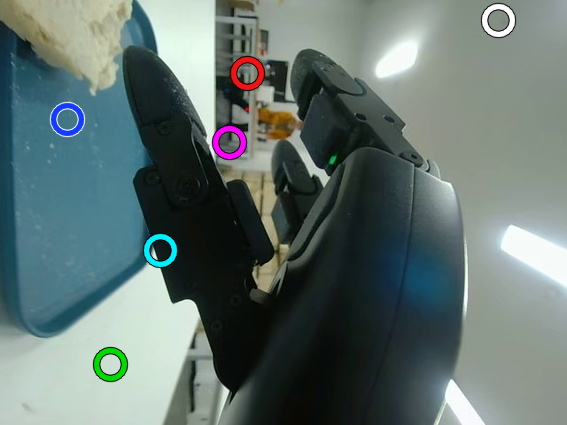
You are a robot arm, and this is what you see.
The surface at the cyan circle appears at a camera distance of 69 millimetres.
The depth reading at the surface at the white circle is 2162 millimetres.
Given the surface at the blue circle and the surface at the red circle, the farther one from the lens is the surface at the red circle.
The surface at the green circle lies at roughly 224 millimetres from the camera.
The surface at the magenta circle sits 3916 millimetres from the camera.
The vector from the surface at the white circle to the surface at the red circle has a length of 2923 millimetres.
